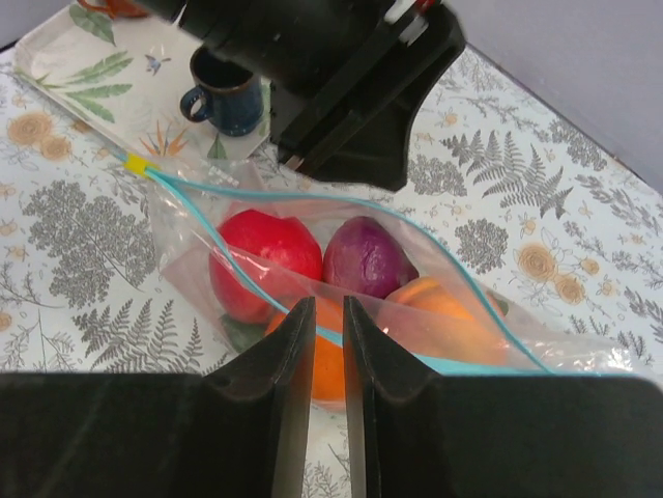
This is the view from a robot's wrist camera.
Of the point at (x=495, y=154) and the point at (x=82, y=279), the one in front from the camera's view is the point at (x=82, y=279).
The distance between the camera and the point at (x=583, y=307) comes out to 41 cm.
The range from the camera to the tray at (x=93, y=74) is 47 cm.
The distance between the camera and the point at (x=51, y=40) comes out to 48 cm.
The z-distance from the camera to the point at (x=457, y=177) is 45 cm.
